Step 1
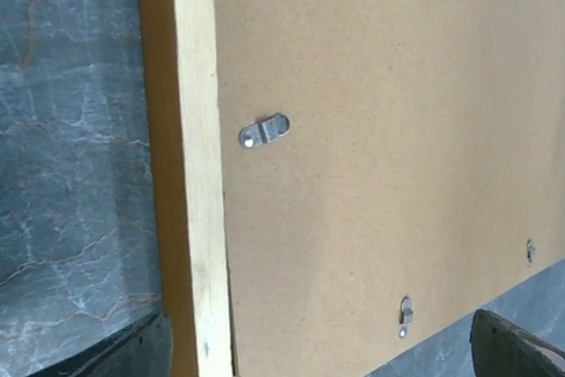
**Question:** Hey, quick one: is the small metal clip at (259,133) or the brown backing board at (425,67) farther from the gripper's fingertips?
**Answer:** The brown backing board.

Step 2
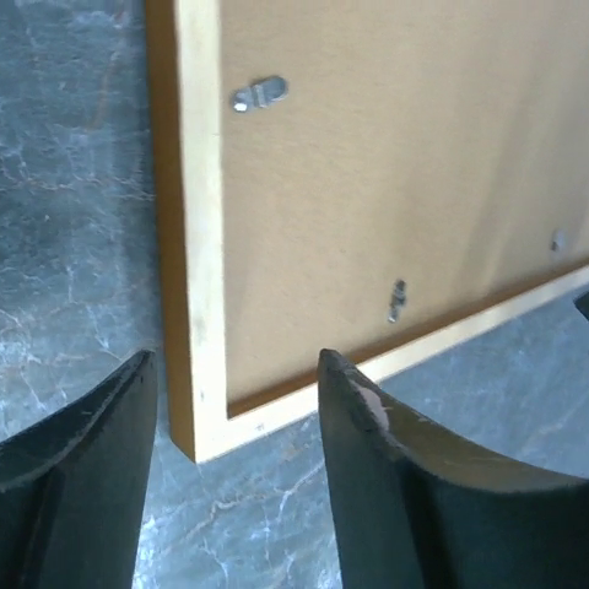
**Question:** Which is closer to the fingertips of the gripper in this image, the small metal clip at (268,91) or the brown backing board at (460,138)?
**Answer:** The small metal clip.

